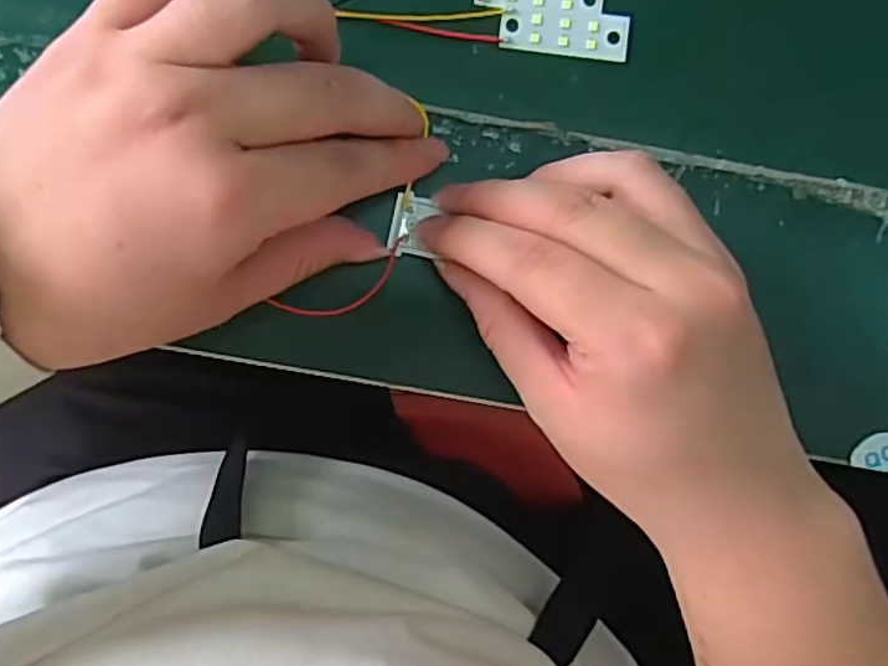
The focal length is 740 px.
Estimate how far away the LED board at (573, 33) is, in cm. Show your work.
Opposite edges: (499, 24), (629, 40)
Actual size ≈ 4.6 cm
Apparent size = √((629 − 499)² + (40 − 24)²) = 131 px
Distance from the camera = focal length × actual size / apparent size = 740 × 4.6 / 131 = 26.0 cm
